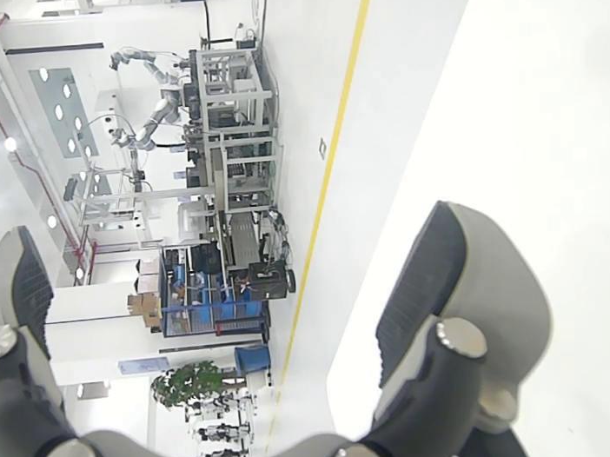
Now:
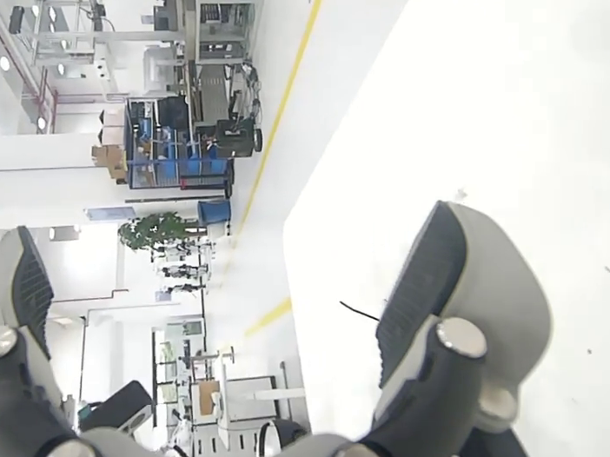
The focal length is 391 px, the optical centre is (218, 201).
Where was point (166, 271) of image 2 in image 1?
[203, 433]
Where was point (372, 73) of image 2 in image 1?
[382, 252]
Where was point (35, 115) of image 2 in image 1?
[74, 266]
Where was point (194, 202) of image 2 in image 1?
[230, 348]
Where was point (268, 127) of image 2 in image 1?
[300, 268]
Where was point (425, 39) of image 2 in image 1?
[415, 235]
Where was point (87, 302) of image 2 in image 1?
out of view
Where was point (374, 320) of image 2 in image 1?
out of view
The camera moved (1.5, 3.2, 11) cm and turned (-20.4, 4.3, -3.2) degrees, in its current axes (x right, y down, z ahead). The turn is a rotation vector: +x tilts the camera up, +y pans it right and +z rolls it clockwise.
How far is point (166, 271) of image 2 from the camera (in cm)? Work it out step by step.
Match in image 1: (203, 433)
Lens distortion: small
Corrected for the turn = (203, 433) rotated by (20.4, -4.3, 3.2) degrees = (169, 271)
Disparity in x = 169 - 166 = 3 px, too small to triangulate
Depth by eye ≈ 684.5 cm
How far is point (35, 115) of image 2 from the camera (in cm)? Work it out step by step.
Match in image 1: (74, 266)
Lens distortion: small
Corrected for the turn = (74, 266) rotated by (20.4, -4.3, 3.2) degrees = (38, 116)
Disparity in x = 38 - 35 = 3 px, too small to triangulate
Depth by eye ≈ 660.5 cm
